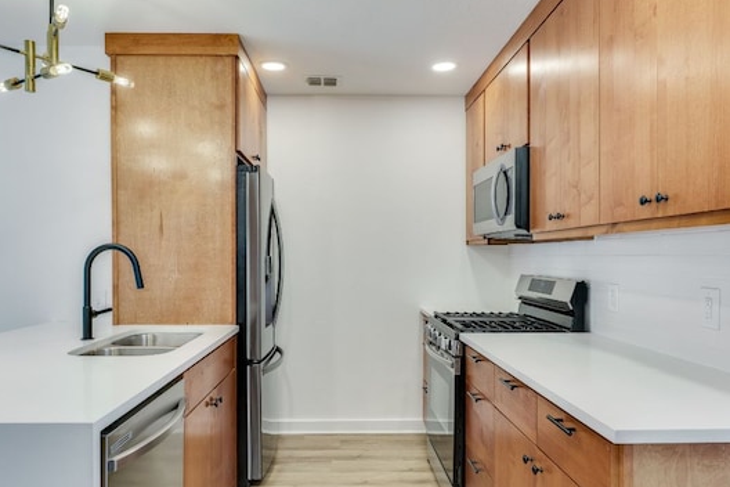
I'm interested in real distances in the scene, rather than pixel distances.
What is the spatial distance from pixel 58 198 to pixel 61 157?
22cm

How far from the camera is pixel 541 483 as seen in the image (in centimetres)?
151

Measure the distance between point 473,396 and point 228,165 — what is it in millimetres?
1637

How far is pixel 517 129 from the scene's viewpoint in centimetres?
251

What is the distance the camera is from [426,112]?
359cm

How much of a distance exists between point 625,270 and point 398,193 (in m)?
1.76

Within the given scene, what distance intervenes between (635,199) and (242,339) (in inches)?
76.5

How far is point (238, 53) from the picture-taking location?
102 inches

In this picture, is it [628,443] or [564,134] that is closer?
[628,443]

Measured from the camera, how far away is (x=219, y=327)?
255 centimetres

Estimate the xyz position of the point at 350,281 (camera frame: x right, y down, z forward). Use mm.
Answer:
(-101, 268, 3571)

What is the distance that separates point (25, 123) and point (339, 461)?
102 inches

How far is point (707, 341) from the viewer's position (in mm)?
1631

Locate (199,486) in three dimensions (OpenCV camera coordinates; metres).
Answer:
(-0.64, 0.94, 1.97)

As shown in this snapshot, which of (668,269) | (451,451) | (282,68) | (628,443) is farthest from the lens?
(282,68)

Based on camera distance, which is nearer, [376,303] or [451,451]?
[451,451]

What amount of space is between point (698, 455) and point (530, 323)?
5.37ft

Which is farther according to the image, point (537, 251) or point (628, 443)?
point (537, 251)

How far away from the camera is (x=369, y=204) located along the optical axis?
357 centimetres

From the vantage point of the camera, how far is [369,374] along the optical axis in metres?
3.57

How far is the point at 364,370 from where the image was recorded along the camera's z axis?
3.57 m

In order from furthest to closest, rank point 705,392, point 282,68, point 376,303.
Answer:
point 376,303 > point 282,68 > point 705,392

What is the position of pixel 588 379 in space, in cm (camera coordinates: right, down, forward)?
(66, 40, 150)
